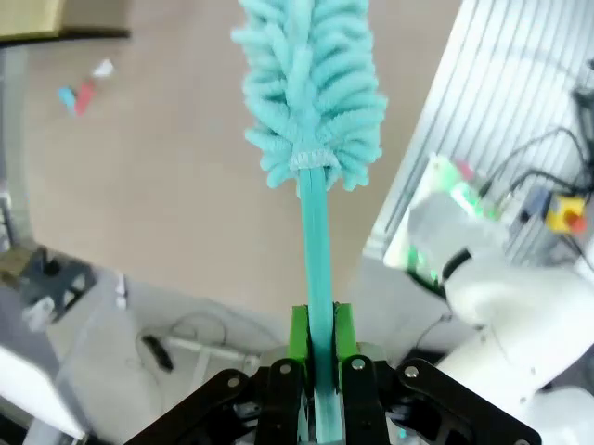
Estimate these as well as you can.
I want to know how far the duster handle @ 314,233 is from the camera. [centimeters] 12.2 centimeters or so.
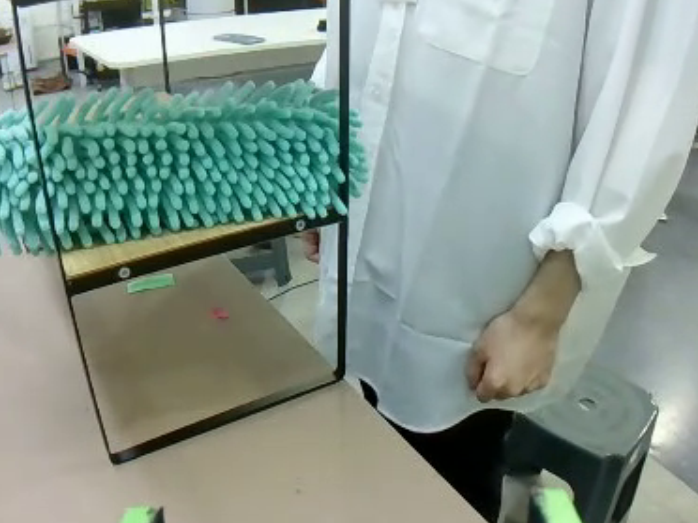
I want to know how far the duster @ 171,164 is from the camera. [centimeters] 43.9 centimeters or so.
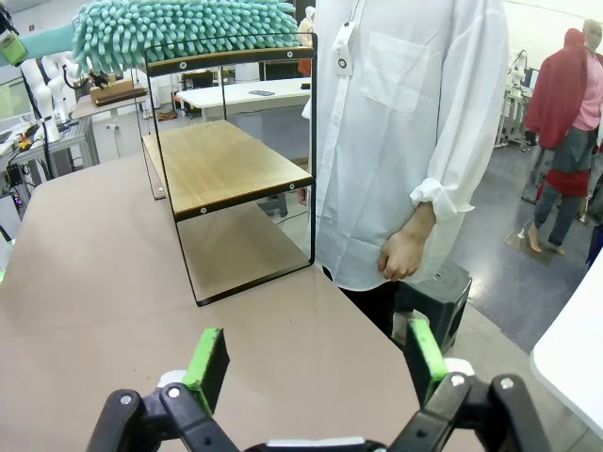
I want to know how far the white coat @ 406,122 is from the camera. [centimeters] 52.4 centimeters or so.
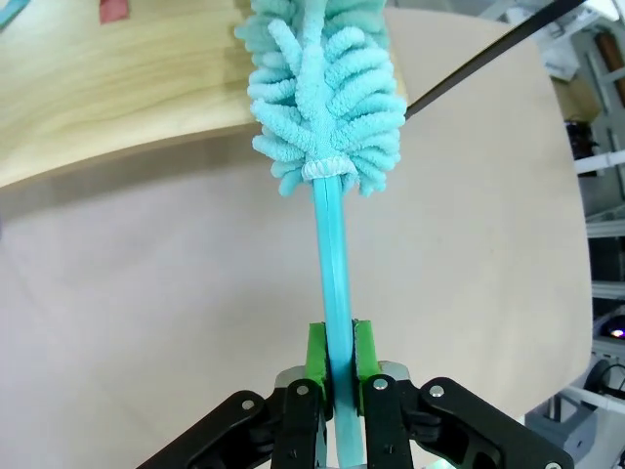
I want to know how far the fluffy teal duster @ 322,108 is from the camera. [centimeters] 11.5 centimeters or so.
